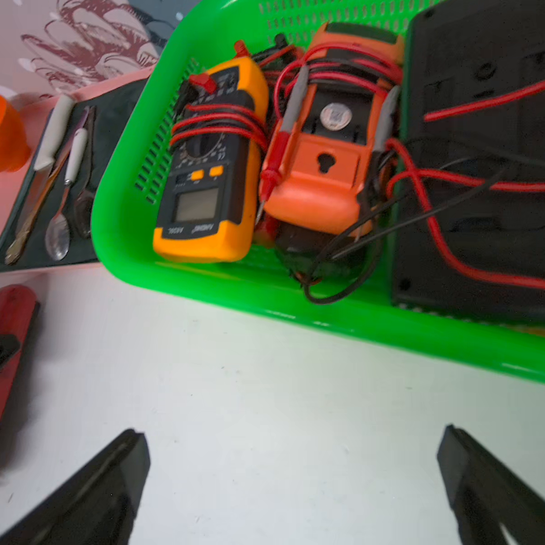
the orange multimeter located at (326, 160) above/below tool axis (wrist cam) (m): up: 0.06
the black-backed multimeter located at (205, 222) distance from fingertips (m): 0.14
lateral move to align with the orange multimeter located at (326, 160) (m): right: 0.02
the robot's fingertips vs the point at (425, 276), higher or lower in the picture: lower
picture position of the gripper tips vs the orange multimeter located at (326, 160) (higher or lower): lower
